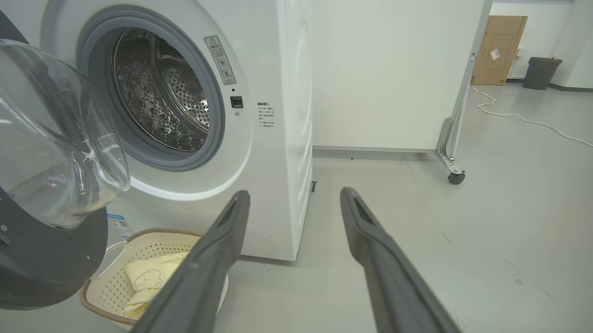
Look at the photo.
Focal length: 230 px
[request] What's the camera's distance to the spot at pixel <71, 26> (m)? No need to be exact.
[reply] 0.41 meters
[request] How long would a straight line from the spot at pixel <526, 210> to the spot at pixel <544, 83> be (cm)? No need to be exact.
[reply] 231 centimeters
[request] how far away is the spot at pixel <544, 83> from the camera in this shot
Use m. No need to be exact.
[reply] 2.13 meters
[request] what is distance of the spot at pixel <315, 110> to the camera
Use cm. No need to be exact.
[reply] 105 centimeters
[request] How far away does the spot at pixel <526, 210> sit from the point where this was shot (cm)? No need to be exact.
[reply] 79 centimeters
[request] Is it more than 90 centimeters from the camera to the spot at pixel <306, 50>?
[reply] no
